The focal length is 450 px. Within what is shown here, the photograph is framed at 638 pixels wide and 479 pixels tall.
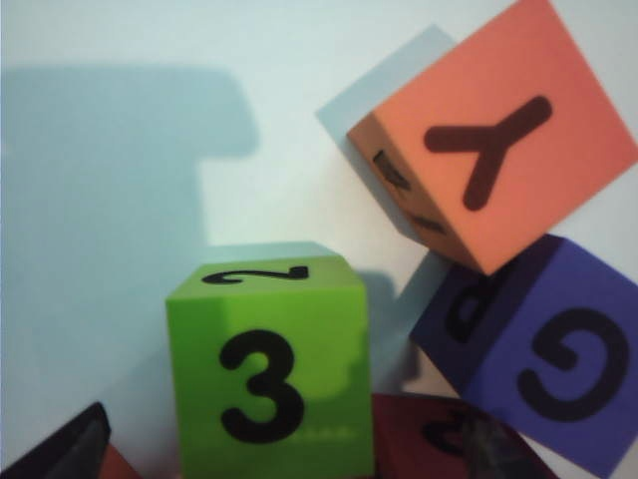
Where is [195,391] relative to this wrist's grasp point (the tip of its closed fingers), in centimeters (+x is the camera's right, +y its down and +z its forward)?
(-2.3, -0.1, 1.7)

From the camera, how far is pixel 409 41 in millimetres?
156

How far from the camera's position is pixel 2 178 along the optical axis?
5.85 inches

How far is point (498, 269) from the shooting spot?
135 millimetres

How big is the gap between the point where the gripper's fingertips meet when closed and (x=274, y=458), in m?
0.03

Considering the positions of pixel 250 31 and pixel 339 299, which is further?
pixel 250 31

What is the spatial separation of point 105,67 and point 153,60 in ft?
0.05

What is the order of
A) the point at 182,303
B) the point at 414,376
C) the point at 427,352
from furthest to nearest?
the point at 414,376 → the point at 427,352 → the point at 182,303

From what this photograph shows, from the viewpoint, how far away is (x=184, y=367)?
111 millimetres

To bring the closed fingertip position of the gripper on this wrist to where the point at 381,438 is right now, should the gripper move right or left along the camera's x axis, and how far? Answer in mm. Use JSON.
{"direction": "right", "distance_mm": 26}

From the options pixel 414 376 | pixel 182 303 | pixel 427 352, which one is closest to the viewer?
pixel 182 303

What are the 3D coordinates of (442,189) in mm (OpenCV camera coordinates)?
(28, -13, 112)

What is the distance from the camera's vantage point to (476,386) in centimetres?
11.8

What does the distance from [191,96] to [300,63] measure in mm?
38

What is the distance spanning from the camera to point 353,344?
0.375ft

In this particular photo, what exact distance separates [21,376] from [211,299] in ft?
0.32

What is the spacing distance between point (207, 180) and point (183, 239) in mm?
22

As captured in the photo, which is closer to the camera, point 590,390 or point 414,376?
point 590,390

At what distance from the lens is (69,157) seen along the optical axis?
0.492 ft

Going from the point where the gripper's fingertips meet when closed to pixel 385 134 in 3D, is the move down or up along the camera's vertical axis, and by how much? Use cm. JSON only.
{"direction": "up", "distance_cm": 6.4}

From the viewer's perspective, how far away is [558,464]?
179mm

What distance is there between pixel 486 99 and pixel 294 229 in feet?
0.25

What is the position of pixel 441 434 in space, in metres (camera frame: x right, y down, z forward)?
(0.036, 0.062, 0.145)

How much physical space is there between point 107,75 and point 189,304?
3.47 inches

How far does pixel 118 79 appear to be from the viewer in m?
0.15

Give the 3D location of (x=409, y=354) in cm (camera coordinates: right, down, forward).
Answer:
(3.0, 4.3, 16.9)

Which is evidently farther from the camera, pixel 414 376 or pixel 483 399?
pixel 414 376
